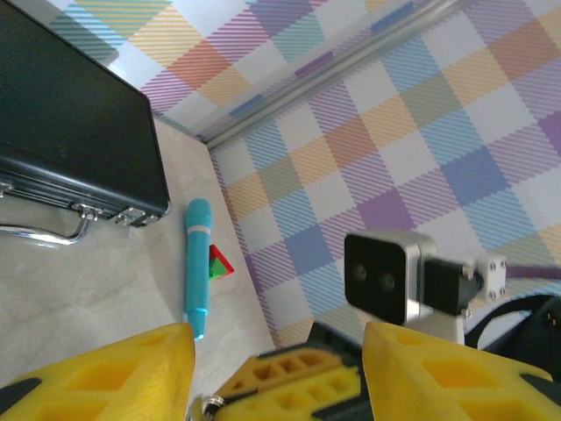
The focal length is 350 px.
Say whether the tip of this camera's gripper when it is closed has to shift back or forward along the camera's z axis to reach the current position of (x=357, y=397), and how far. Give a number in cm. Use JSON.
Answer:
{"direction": "forward", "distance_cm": 3.8}

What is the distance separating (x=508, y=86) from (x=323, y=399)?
2.362 feet

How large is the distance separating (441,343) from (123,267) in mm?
415

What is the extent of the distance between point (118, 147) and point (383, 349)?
409mm

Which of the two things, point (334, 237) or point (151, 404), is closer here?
point (151, 404)

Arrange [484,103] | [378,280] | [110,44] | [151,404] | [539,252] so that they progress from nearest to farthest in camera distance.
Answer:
[151,404] < [378,280] < [110,44] < [539,252] < [484,103]

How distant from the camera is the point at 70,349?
32.2 centimetres

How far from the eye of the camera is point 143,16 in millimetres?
493

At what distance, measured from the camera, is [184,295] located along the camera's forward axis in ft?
1.653

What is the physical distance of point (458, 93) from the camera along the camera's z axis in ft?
2.190

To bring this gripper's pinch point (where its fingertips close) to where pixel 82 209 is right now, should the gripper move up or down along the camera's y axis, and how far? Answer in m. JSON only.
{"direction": "up", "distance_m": 0.038}

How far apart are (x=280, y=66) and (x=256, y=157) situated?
21.2 centimetres

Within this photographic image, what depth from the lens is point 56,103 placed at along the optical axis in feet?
1.147

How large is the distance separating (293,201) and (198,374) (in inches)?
16.58

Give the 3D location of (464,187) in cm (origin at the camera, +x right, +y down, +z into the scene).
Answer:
(35.6, -4.6, 64.5)

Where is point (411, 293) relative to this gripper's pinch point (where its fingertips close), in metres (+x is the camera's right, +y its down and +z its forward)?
(0.061, 0.002, 0.063)

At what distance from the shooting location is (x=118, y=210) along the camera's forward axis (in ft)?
1.326

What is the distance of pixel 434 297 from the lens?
153 millimetres

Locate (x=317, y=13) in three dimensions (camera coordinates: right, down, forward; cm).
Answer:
(7.6, -35.5, 61.2)

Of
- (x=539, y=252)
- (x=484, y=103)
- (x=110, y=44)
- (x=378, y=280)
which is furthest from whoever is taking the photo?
(x=484, y=103)

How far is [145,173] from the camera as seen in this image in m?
0.436

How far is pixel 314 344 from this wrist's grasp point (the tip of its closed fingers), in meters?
0.088

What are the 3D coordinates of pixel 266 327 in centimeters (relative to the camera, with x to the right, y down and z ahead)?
(-1.9, 22.9, 68.0)

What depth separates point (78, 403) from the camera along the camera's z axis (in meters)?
0.058

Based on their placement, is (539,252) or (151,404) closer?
(151,404)

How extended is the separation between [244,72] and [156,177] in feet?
1.129
